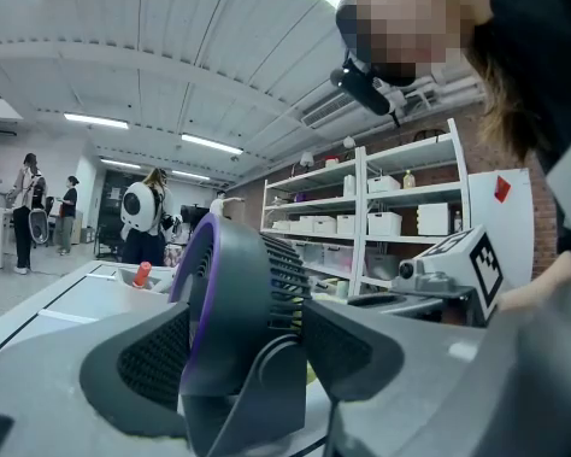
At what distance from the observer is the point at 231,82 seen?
6.247 feet

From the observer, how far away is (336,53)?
60.10 inches

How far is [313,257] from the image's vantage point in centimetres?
244.2

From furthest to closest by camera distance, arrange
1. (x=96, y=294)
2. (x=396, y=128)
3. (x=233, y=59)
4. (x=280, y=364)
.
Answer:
1. (x=396, y=128)
2. (x=233, y=59)
3. (x=96, y=294)
4. (x=280, y=364)

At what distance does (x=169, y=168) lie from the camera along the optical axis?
4469mm

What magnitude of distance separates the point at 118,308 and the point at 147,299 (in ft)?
0.47

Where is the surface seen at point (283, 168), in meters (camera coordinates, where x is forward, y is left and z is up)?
(4.287, 0.017, 1.457)

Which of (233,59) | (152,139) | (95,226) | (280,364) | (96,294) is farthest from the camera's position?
(95,226)

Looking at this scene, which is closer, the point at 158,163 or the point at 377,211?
the point at 377,211

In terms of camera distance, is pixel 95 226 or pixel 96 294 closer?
pixel 96 294

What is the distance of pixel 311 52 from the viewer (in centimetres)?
153.3

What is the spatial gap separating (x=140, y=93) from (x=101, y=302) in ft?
10.95

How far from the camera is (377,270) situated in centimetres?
184.2

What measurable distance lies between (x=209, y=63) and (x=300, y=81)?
120.6 cm

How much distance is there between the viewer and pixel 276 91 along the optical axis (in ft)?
7.17

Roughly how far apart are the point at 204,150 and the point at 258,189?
184.3 cm

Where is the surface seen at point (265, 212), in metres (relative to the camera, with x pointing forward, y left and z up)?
(3.584, 0.388, 0.310)

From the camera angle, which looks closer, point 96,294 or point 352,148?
point 96,294

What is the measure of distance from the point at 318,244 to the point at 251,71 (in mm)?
2396

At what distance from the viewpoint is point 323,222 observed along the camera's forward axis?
93.84 inches

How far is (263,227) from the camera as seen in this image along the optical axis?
11.584ft

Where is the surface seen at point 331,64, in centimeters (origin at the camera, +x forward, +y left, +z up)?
(169.2, -64.0, 189.5)

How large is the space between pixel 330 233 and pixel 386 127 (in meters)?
1.74
